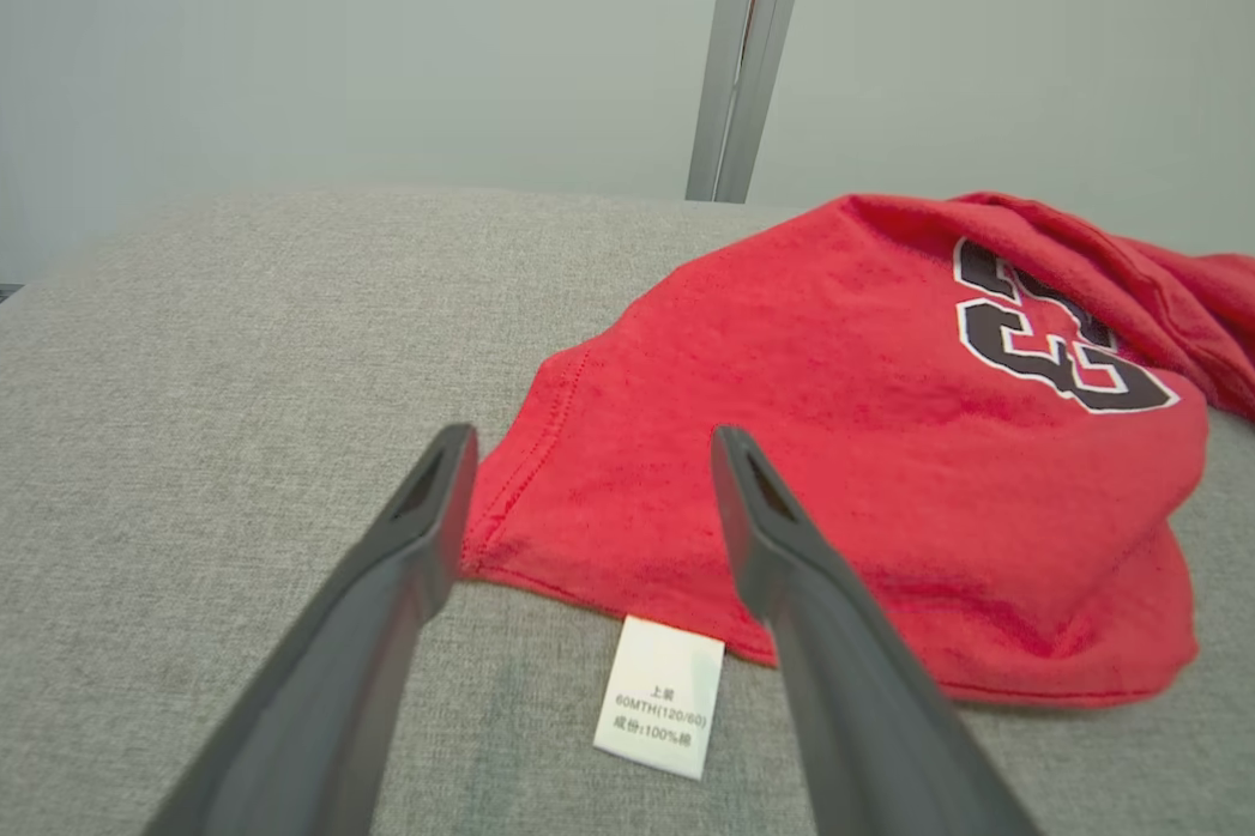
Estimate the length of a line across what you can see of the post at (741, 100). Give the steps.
Real span ≈ 7.3 cm
Edges: (701, 93), (768, 105)
Apparent span = √((768 − 701)² + (105 − 93)²) = 68 px
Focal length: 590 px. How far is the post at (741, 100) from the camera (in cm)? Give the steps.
Depth = focal length × real span ÷ apparent span = 590 × 7.3 ÷ 68 = 63.3 cm
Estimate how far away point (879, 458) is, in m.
0.181
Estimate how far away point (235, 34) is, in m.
0.601
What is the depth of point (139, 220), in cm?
35.6
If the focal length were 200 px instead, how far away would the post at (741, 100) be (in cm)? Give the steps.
Depth = focal length × real span ÷ apparent span = 200 × 7.3 ÷ 68 = 21.5 cm
